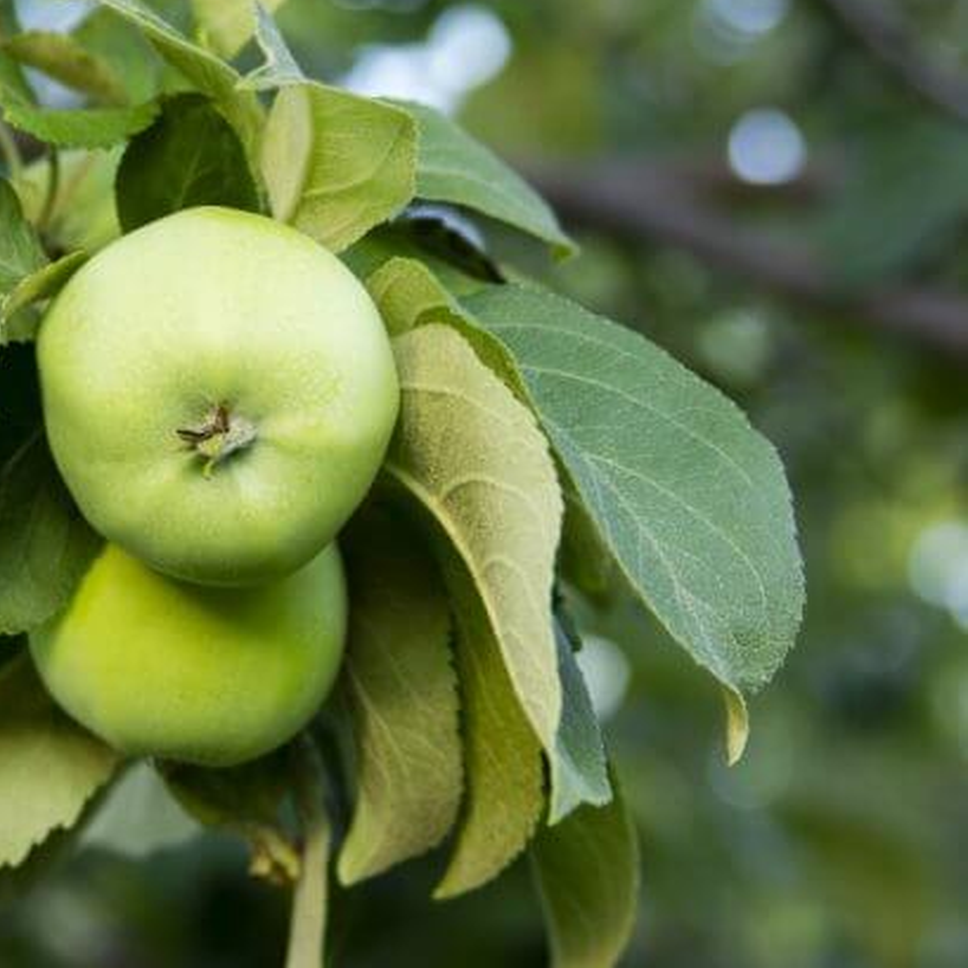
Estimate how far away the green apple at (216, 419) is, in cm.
83.9
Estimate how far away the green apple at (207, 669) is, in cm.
87.8
